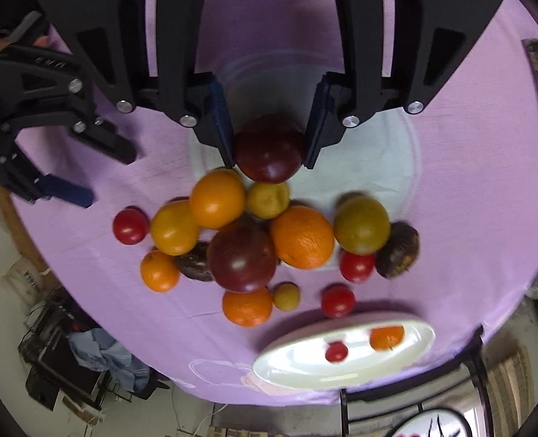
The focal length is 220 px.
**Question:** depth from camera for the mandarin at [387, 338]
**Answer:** 7.5 inches

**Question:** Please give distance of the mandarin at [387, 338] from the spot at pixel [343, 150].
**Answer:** 8.0 inches

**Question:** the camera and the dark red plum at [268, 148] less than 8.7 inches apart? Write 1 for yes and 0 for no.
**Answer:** 1

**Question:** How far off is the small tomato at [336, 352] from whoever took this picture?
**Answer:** 9.0 inches

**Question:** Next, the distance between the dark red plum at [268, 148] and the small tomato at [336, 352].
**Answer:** 10.0 inches

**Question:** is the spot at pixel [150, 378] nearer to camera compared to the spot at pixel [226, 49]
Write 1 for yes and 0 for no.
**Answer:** 0

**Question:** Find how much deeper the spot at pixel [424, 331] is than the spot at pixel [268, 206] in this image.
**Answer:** 3.0 inches

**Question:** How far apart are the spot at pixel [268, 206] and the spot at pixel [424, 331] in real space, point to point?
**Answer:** 10.5 inches

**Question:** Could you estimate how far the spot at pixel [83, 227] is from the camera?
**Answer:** 6.9 inches

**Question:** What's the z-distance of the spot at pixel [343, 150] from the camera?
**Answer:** 5.1 inches

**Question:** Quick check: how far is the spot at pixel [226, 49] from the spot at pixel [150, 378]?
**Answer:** 50.5 inches

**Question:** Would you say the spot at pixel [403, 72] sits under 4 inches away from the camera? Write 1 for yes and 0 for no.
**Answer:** 1

